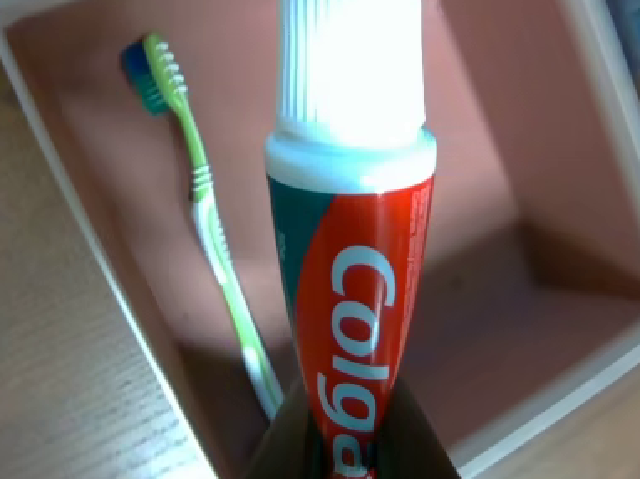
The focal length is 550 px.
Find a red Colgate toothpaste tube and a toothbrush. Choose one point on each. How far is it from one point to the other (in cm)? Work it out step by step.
Red Colgate toothpaste tube: at (350, 143), depth ~ 6.2 cm
Toothbrush: at (149, 64), depth ~ 21.4 cm
Offset across the image ~ 9.0 cm
Depth offset = 21.4 - 6.2 = 15.2 cm
Distance = sqrt(offset across the image**2 + depth offset**2) = sqrt(9.0**2 + 15.2**2) = 17.7 cm
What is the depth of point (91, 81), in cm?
22.8
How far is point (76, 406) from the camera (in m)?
0.23
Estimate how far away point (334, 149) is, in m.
0.06
